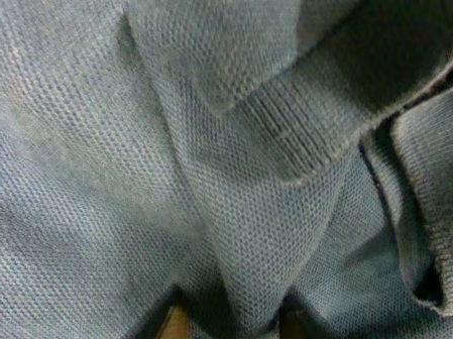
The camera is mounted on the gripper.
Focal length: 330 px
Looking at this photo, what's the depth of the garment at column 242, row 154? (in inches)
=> 2.8
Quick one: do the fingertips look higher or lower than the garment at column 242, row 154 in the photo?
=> lower
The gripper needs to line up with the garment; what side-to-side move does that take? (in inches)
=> 0.1 to the right
